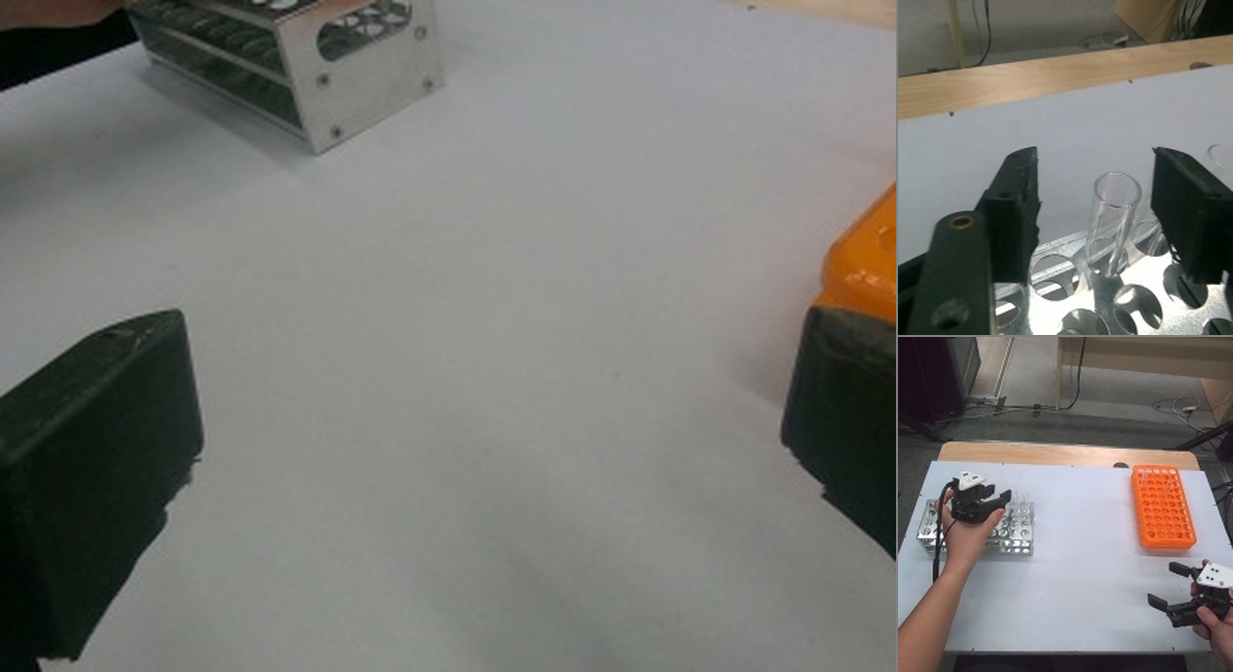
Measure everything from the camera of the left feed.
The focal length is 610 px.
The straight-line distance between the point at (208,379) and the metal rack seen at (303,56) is 7.0 inches.
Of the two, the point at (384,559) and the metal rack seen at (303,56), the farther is the metal rack seen at (303,56).
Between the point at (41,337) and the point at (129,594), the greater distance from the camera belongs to the point at (41,337).
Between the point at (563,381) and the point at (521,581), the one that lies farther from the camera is the point at (563,381).
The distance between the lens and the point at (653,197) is 11.0 inches.
